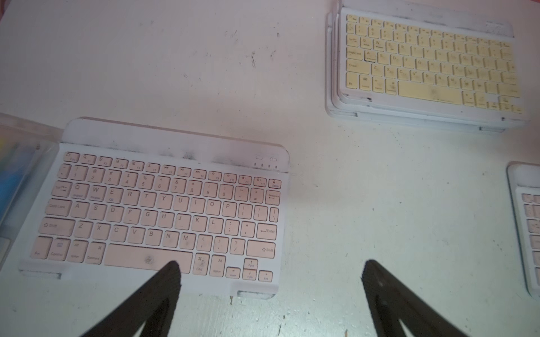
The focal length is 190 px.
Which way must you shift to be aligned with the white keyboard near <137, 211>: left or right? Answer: left
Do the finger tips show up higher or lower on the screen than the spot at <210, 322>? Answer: Higher.
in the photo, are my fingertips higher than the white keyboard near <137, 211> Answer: No.
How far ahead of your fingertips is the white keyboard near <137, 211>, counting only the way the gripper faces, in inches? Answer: Approx. 3.7 in.
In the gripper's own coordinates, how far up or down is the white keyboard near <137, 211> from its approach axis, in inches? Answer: 1.6 in down.
